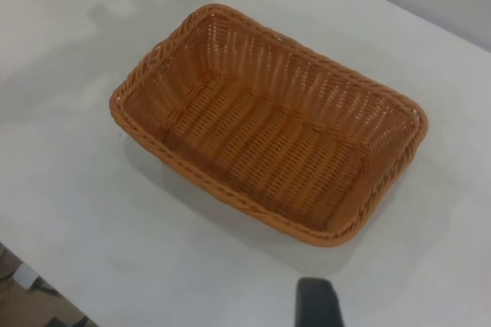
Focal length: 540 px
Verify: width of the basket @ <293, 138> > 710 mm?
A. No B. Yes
A. No
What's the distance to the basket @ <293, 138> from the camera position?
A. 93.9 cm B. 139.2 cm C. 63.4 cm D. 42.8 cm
C. 63.4 cm
